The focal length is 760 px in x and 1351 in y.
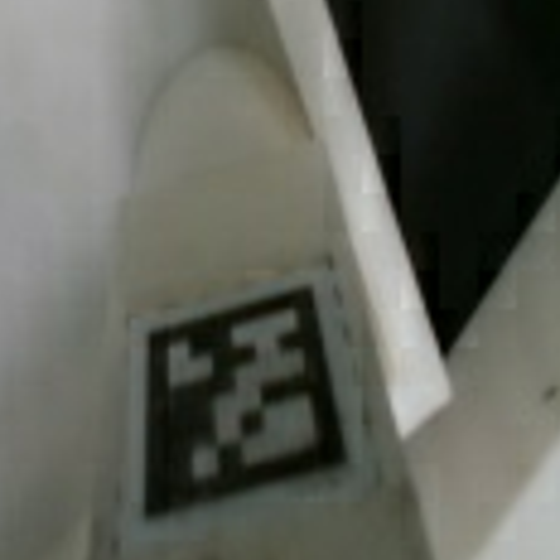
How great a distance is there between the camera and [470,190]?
0.467 ft

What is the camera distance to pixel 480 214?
0.471ft

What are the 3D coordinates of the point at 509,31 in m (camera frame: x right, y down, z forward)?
(0.039, -0.024, 0.135)

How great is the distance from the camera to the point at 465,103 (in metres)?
0.138

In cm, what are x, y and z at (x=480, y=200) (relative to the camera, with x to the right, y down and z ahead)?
(3.6, -0.8, 14.3)

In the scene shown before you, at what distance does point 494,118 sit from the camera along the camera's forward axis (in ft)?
0.456

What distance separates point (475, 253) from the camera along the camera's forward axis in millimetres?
145

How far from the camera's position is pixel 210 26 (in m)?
0.122

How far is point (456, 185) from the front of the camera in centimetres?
14.2

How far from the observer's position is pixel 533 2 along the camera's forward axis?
13.4cm

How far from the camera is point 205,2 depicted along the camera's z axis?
0.122 m
